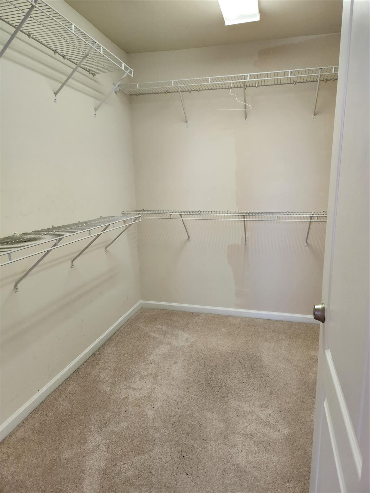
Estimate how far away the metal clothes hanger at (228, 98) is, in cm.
255.9
